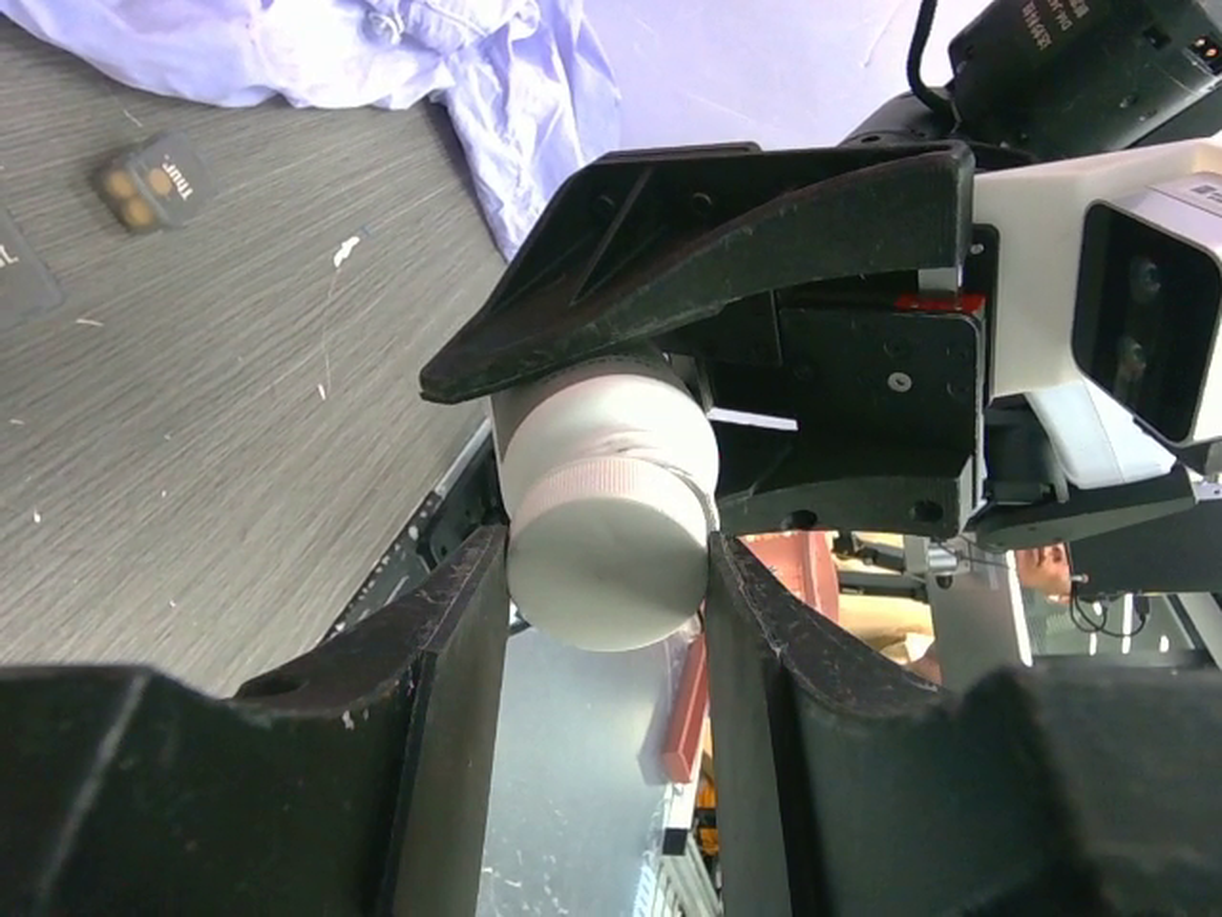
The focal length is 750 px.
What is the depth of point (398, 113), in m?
0.50
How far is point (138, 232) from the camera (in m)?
0.30
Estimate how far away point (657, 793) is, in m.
0.79
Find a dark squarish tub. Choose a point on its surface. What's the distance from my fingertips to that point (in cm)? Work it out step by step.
Where the fingertips would meet: at (600, 546), depth ≈ 14.9 cm
Dark squarish tub: at (149, 186), depth ≈ 29.0 cm
Forward = object depth − fingertip depth = 29.0 − 14.9 = 14.1 cm
Right of the fingertips ≈ -17.8 cm
Down from the fingertips ≈ -12.5 cm
Total distance = √(forward² + right² + down²) = √(14.1² + (-17.8)² + (-12.5)²) = 25.9 cm
